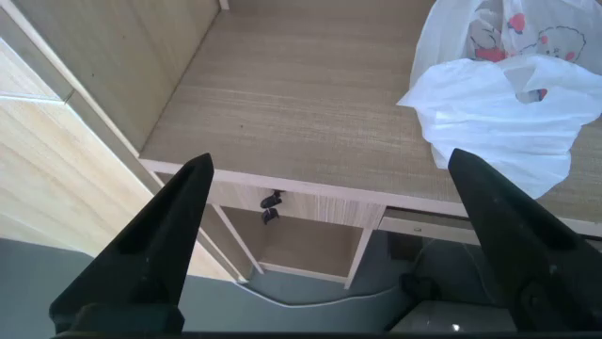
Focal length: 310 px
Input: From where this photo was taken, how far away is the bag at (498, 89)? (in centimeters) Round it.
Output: 26 cm.
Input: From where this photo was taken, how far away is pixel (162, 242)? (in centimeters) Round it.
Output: 9 cm.
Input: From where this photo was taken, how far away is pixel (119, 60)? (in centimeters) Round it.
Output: 32 cm.
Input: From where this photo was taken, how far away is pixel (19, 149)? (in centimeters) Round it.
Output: 36 cm.
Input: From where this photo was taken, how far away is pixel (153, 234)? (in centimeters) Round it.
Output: 9 cm.
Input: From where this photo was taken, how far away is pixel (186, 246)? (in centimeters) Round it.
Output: 10 cm.
